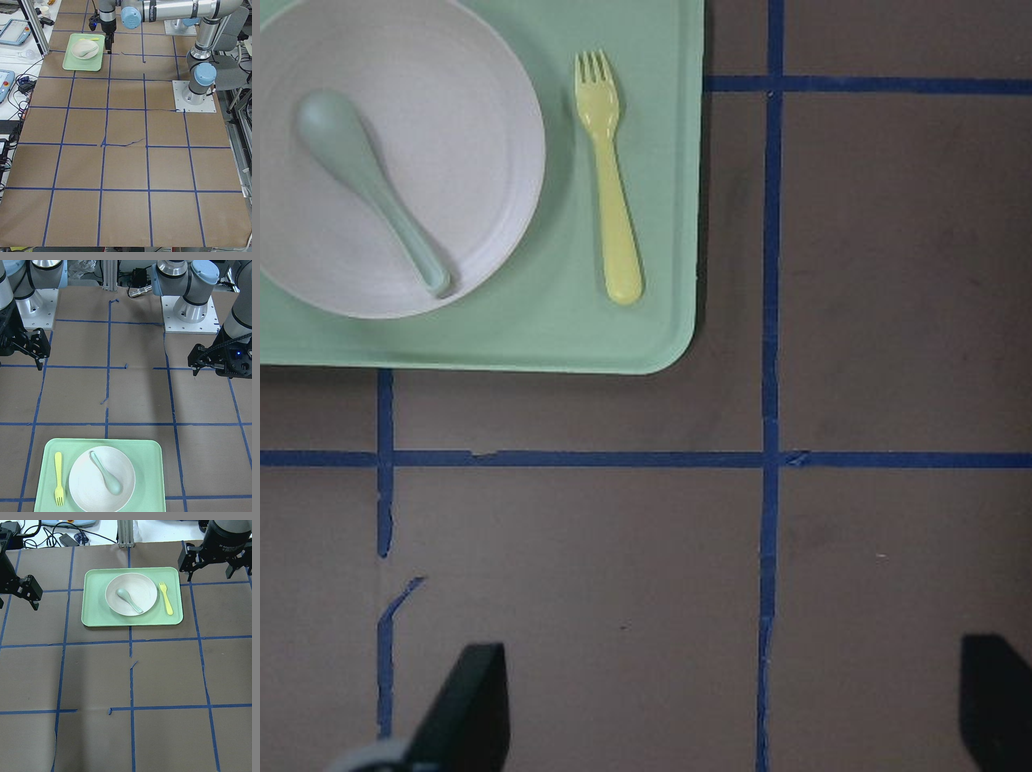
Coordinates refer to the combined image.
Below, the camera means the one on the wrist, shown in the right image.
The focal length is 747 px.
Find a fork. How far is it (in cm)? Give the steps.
Location: (611, 201)
Endpoints: (590, 52), (625, 304)
Span in pixels = sqrt((625 - 590)^2 + (304 - 52)^2) = 254 px
Actual span ≈ 15.8 cm
Distance from the camera = focal length * actual span / span in pixels = 747 * 15.8 / 254 = 46.5 cm
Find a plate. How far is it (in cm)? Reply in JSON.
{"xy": [453, 97], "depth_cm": 46.5}
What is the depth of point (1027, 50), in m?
0.470
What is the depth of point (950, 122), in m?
0.472
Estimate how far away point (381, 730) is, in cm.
48.4
